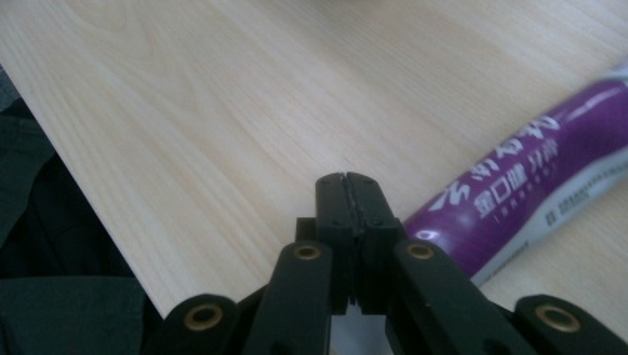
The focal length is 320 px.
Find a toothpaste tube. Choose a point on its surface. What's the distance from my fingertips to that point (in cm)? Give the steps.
Where the fingertips would meet: at (338, 196), depth: about 11.2 cm
Toothpaste tube: at (559, 163), depth: about 11.8 cm
Ahead = object depth - fingertip depth = 11.8 - 11.2 = 0.6 cm
Right of the fingertips: about 8.2 cm
Down from the fingertips: about -1.2 cm
Straight-line distance = sqrt(ahead^2 + right^2 + down^2) = sqrt(0.6^2 + 8.2^2 + (-1.2)^2) = 8.3 cm
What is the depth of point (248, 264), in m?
0.13
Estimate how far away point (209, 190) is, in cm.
14.0
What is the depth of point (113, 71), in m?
0.17
